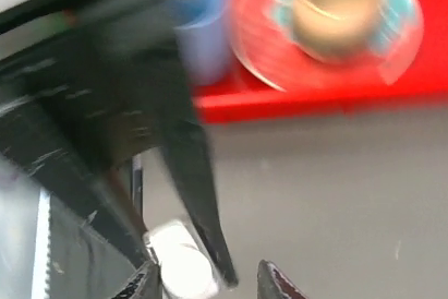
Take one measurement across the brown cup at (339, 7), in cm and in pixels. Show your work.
Actual span ≈ 9.9 cm
Endpoints: (292, 7), (382, 7)
Span in pixels = 382 − 292 = 90 px
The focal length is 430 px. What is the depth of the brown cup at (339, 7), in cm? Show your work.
Distance = focal length × actual span ÷ span in pixels = 430 × 9.9 ÷ 90 = 47.3 cm
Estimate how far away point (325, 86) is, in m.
0.458
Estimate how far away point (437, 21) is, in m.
0.511
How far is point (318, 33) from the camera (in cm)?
45.1
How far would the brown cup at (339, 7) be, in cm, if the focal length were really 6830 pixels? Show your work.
Distance = focal length × actual span ÷ span in pixels = 6830 × 9.9 ÷ 90 = 751.3 cm
